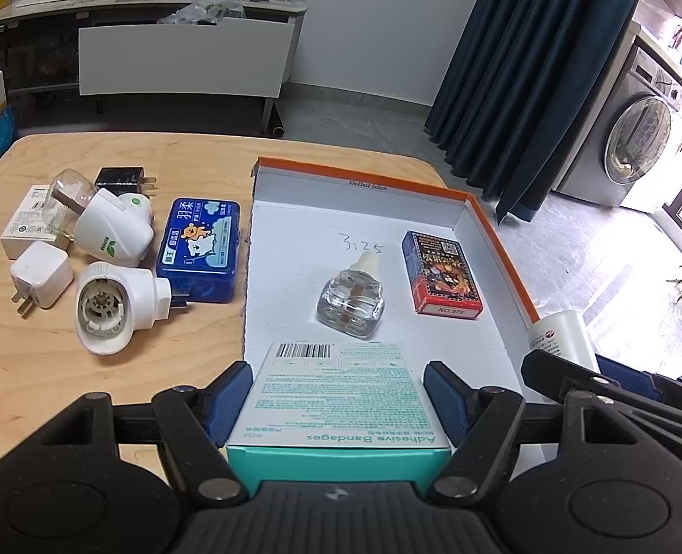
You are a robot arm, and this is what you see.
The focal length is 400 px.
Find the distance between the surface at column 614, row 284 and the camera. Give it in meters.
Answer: 1.240 meters.
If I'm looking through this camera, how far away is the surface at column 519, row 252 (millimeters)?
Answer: 1172 millimeters.
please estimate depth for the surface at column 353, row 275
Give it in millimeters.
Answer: 299 millimeters.
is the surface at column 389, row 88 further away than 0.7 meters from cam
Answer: Yes.
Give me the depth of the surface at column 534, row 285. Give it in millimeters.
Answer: 1075 millimeters.
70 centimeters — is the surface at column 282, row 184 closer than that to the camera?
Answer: Yes.
